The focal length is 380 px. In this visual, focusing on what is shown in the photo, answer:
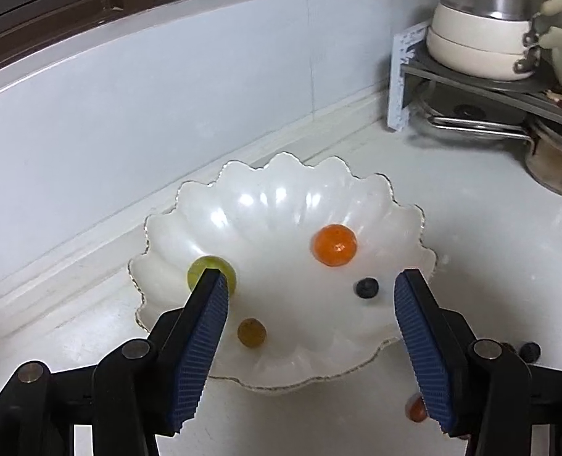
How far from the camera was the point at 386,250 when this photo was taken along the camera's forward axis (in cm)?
38.0

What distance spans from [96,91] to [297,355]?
0.311m

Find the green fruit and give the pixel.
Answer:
[200,267]

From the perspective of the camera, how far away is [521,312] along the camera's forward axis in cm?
33.1

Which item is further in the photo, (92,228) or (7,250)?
(92,228)

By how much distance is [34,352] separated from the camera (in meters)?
0.348

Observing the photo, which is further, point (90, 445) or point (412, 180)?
point (412, 180)

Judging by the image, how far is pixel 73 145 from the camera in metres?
0.336

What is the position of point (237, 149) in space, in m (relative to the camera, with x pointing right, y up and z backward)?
(-0.057, 0.101, -0.481)

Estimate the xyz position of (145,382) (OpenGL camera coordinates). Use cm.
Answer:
(-3.0, -3.5, -7.5)

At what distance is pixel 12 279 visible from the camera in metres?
0.353

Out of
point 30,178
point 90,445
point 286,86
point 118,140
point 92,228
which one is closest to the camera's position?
point 90,445

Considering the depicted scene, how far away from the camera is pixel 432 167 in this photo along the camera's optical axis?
1.696ft

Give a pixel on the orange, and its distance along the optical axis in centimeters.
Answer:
(334, 245), 38.2 centimeters

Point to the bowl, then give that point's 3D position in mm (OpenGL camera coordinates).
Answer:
(216, 211), at (-74, 18, -435)

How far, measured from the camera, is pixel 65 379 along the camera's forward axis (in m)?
0.075

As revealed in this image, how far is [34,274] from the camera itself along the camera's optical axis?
0.369m

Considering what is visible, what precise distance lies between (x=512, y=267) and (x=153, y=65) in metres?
0.449

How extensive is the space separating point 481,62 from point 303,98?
253mm

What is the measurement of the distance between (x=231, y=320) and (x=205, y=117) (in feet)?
0.752

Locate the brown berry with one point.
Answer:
(250, 331)
